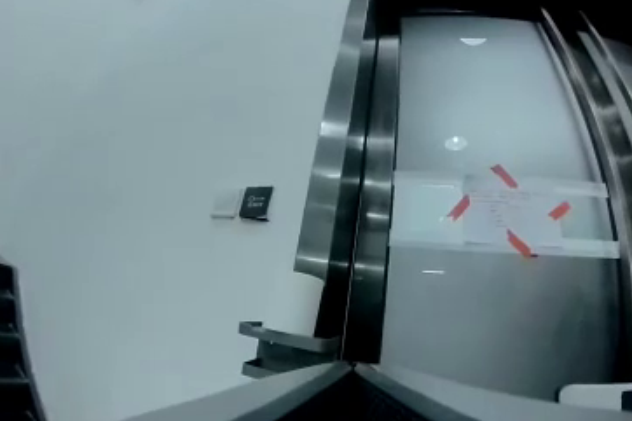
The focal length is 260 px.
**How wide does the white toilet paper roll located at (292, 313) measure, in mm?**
79 mm

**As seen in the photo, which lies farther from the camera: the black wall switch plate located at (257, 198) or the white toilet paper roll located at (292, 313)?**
the black wall switch plate

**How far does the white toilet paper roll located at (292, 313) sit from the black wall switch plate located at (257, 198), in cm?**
35.7 cm

